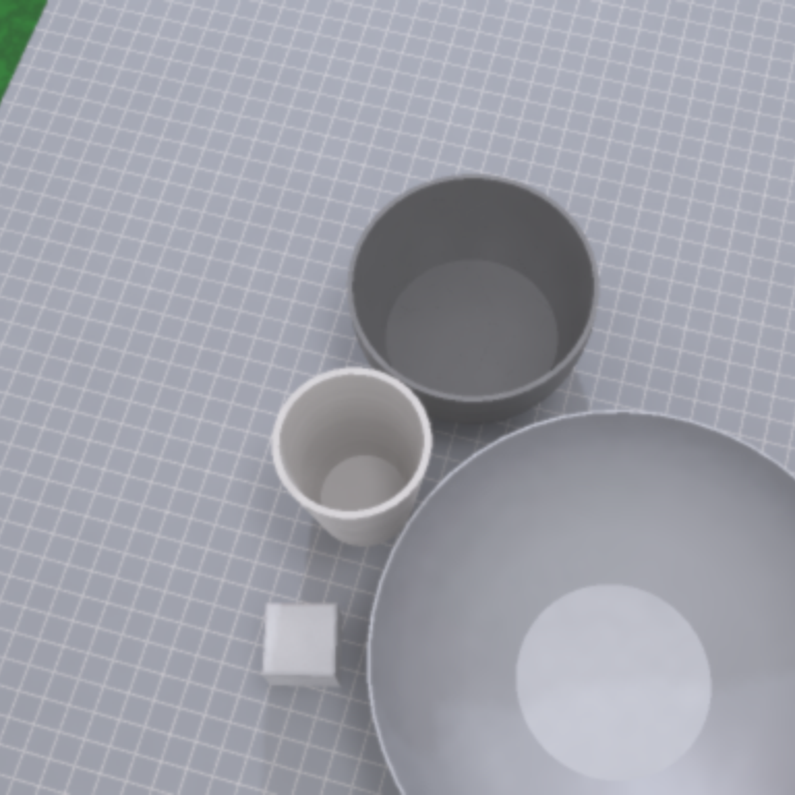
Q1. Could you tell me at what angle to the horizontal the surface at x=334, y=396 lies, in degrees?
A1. Approx. 83°.

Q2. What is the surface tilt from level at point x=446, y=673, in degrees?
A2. Approx. 28°.

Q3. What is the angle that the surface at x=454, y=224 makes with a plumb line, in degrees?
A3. Approx. 14°.

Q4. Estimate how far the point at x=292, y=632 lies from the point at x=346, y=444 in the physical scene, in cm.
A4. Approx. 9 cm.

